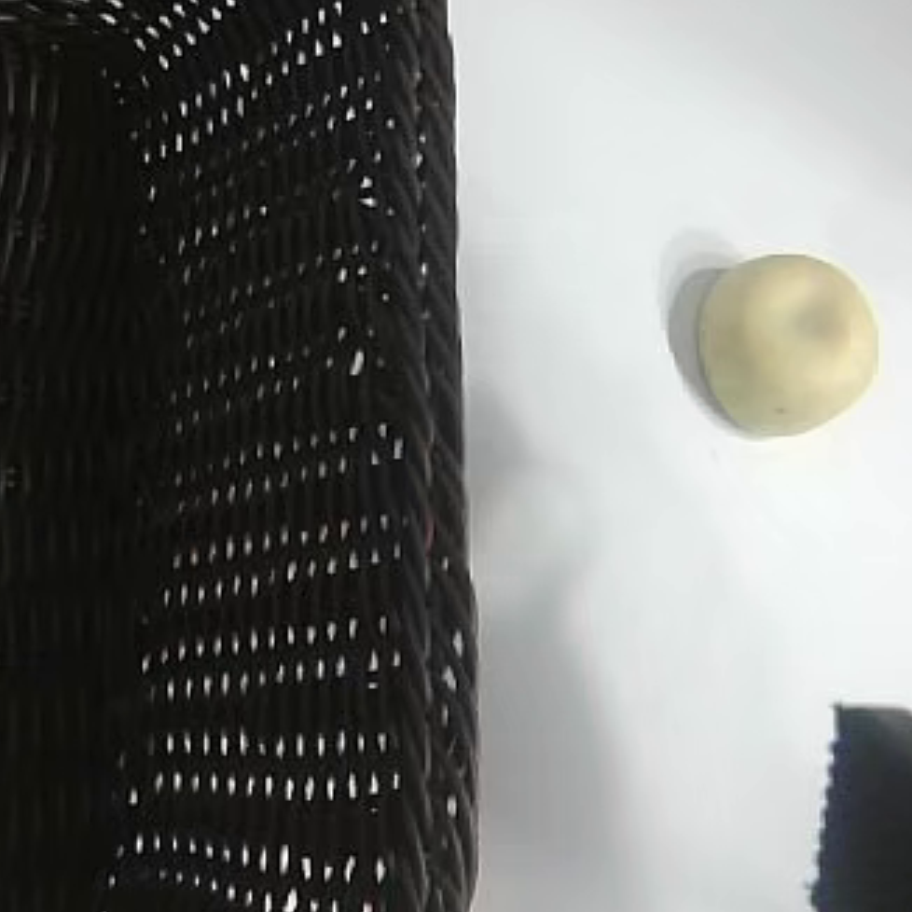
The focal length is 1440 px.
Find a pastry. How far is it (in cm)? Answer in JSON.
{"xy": [793, 342], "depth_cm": 61.2}
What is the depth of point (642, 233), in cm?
61.8
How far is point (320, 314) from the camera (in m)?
0.37
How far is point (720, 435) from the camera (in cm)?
60.7
